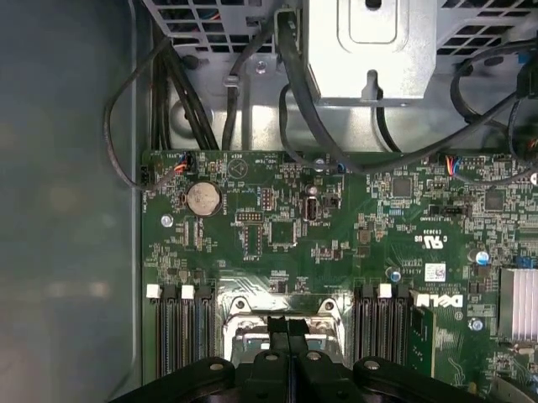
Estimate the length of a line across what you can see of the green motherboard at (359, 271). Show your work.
Real size ≈ 22.8 cm
Edges: (143, 267), (500, 275)
Apparent size = √((500 - 143)² + (275 - 267)²) = 357 px
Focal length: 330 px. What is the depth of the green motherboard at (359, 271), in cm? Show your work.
Distance = focal length × real size / apparent size = 330 × 22.8 / 357 = 21.1 cm
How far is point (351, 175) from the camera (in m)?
0.208
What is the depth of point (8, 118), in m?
0.108
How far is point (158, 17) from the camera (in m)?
0.169
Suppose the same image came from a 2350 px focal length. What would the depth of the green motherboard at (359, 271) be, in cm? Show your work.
Distance = focal length × real size / apparent size = 2350 × 22.8 / 357 = 150.1 cm
